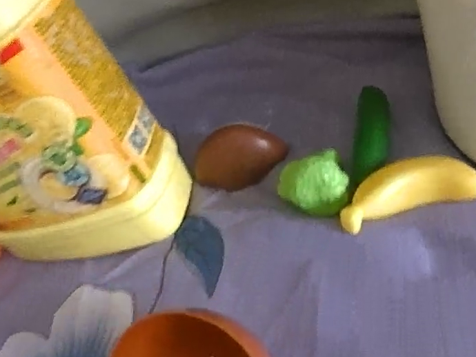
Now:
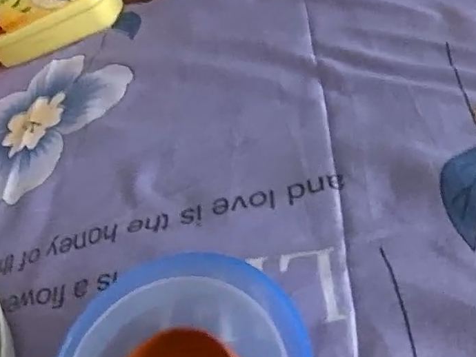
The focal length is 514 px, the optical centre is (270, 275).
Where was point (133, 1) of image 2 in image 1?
[208, 184]
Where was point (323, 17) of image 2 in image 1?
out of view
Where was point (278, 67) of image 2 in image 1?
out of view
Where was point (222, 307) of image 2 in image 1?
out of view
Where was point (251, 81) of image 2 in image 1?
out of view
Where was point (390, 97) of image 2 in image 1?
out of view
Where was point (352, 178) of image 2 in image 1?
out of view
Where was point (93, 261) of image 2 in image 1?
out of view
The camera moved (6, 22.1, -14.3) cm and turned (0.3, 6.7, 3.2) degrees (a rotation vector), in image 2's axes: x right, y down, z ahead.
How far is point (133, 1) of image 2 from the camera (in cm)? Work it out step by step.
In image 1: (208, 184)
Lens distortion: too large to triangulate
Depth by eye ≈ 44.0 cm
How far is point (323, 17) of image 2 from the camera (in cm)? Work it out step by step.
In image 1: out of view, so can't triangulate
Depth by eye ≈ 33.5 cm
